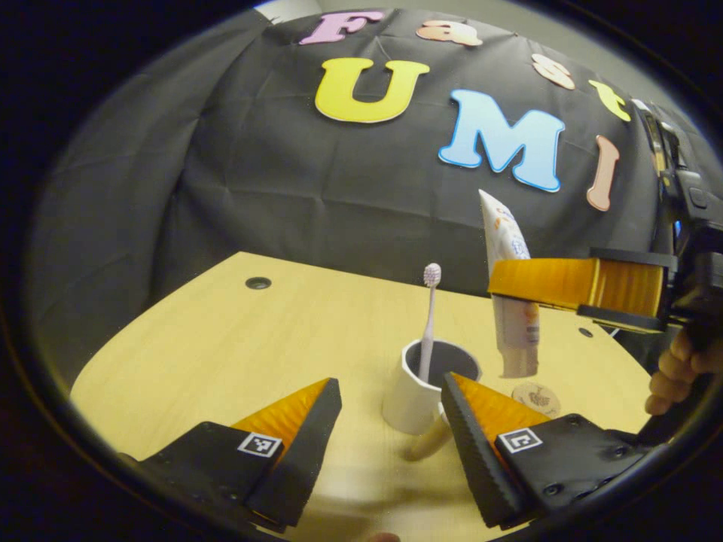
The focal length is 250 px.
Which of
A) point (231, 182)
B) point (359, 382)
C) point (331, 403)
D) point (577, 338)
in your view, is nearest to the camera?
point (331, 403)

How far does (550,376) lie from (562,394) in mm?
51

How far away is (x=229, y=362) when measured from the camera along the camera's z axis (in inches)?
10.76

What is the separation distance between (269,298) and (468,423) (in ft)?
1.436

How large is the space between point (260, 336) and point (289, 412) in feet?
0.900

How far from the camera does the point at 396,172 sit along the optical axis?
0.588 m

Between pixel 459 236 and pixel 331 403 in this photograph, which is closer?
pixel 331 403

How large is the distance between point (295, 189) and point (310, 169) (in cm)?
7.6

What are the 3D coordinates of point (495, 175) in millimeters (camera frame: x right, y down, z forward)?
(367, -311, 547)

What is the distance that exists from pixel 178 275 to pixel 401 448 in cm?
104.8

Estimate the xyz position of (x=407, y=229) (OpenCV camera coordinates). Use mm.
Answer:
(126, -132, 645)

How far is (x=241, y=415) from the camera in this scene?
200 mm

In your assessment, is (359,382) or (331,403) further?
(359,382)

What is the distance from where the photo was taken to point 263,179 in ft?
2.067

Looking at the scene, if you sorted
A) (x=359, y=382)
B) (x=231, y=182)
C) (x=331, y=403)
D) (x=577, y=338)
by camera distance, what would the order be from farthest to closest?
(x=231, y=182), (x=577, y=338), (x=359, y=382), (x=331, y=403)

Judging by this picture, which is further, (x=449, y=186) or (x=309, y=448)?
(x=449, y=186)

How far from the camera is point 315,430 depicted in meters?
0.089

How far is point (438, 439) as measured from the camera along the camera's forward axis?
0.146m

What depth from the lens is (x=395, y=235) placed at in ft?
2.156

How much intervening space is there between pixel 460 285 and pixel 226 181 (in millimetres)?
831

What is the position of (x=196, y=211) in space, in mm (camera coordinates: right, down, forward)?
(-590, -241, 690)

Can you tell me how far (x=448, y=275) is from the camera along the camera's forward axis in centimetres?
67.6

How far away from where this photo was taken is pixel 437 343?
0.231 m
